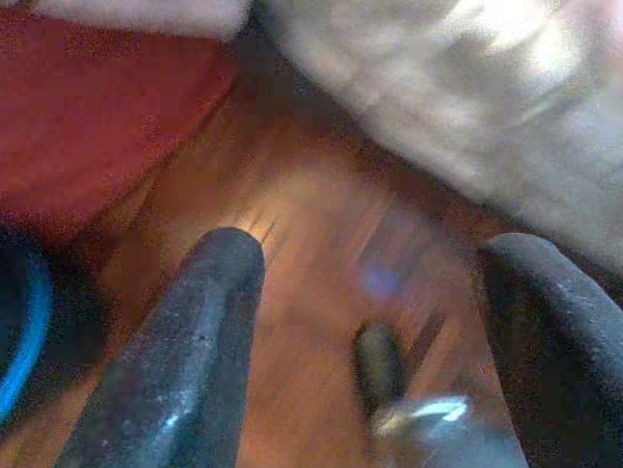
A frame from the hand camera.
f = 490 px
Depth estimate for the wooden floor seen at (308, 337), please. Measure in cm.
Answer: 68.0 centimetres
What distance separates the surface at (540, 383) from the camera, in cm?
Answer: 7.3 centimetres
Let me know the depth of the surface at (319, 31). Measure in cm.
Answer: 36.6 centimetres
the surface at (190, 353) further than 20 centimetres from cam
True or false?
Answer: false
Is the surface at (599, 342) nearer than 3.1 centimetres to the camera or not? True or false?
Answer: false
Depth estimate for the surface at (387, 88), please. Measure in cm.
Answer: 38.0 centimetres
